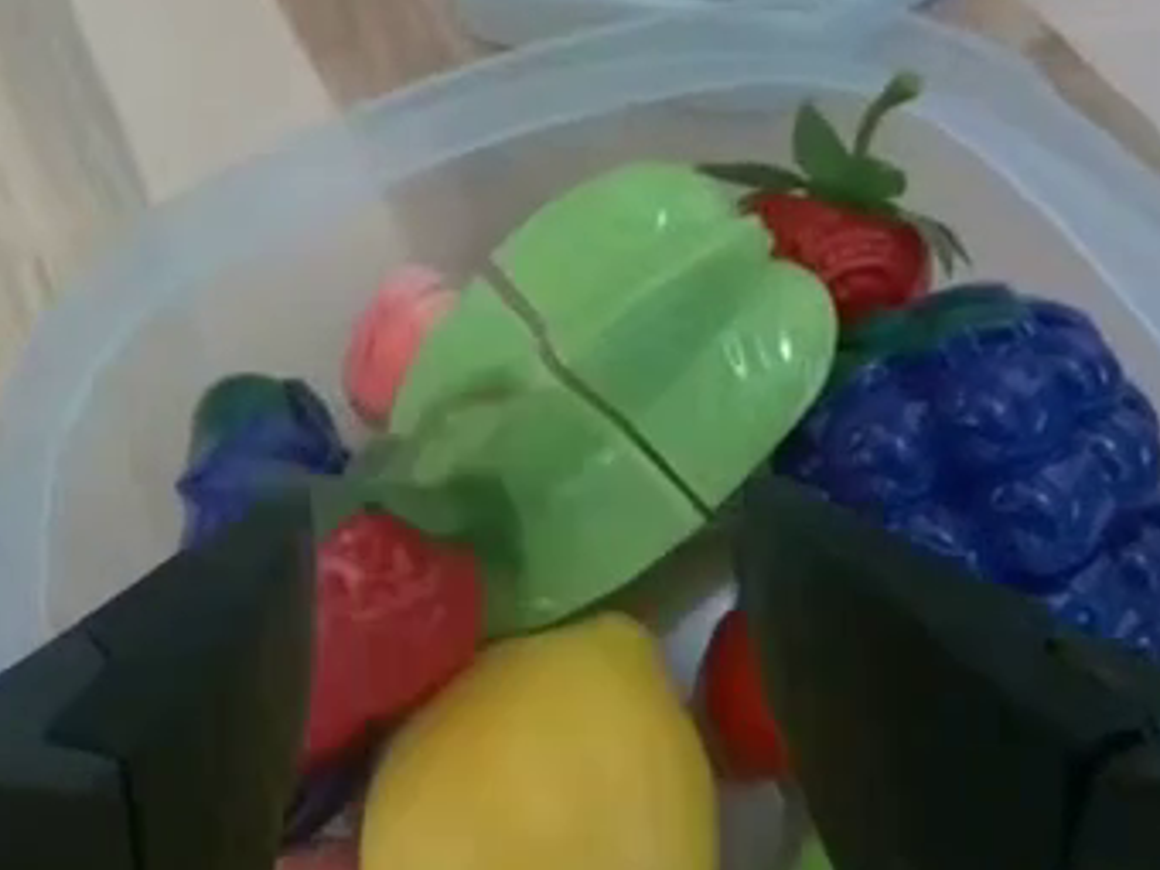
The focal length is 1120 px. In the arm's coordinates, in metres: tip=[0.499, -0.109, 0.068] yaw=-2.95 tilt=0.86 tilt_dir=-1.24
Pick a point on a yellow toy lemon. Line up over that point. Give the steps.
Yellow toy lemon: pixel (537, 837)
Where the gripper would land: (552, 611)
Offset right in the image: about -0.003 m
Offset up in the image: about -0.027 m
Image right, in the arm's axes = (cos(yaw), sin(yaw)) = (cos(-2.95), sin(-2.95)) = (-0.982, -0.190)
Image up, in the arm's axes = (-sin(yaw), cos(yaw)) = (0.190, -0.982)
Move = offset right * image right + offset up * image up = -0.003 * (-0.982, -0.190) + (-0.027) * (0.190, -0.982) = (-0.002, 0.027) m
New position = tip + move = (0.499, -0.109) + (-0.002, 0.027) = (0.497, -0.082) m
Length of the move = sqrt((-0.002)^2 + 0.027^2) = 0.027 m
Already lined up (within 0.02 m)? 0.027 >= 0.02, so no
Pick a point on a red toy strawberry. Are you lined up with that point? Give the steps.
Red toy strawberry: pixel (834, 216)
Where the gripper would land: (552, 611)
Offset right in the image: about 0.045 m
Offset up in the image: about 0.058 m
Image right, in the arm's axes = (cos(yaw), sin(yaw)) = (cos(-2.95), sin(-2.95)) = (-0.982, -0.190)
Image up, in the arm's axes = (-sin(yaw), cos(yaw)) = (0.190, -0.982)
Move = offset right * image right + offset up * image up = 0.045 * (-0.982, -0.190) + 0.058 * (0.190, -0.982) = (-0.033, -0.066) m
New position = tip + move = (0.499, -0.109) + (-0.033, -0.066) = (0.466, -0.175) m
Length of the move = sqrt((-0.033)^2 + (-0.066)^2) = 0.074 m
Lined up (within 0.02 m)? 0.074 >= 0.02, so no
